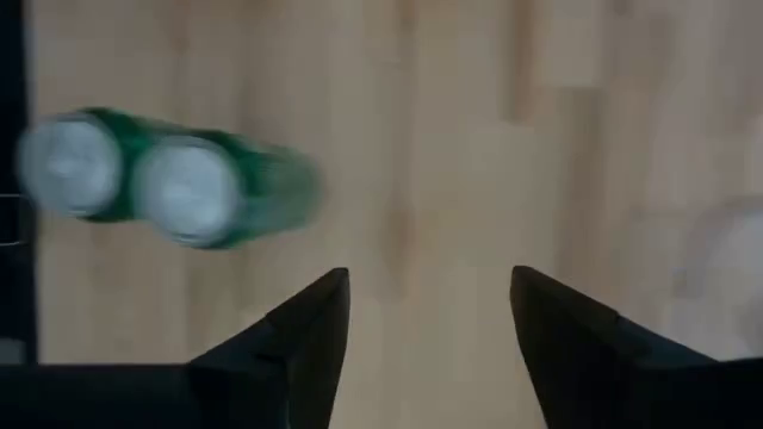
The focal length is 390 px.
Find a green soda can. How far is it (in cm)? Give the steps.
Position in the image: (227, 190)
Edge pixels: (219, 247), (233, 135)
Size in pixels = √((233 - 219)² + (247 - 135)²) = 113 px
Real size ≈ 6.0 cm
Depth = focal length × real size / size in pixels = 390 × 6.0 / 113 = 20.7 cm
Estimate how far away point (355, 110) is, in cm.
30.5
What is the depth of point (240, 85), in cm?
31.8
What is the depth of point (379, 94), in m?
0.301
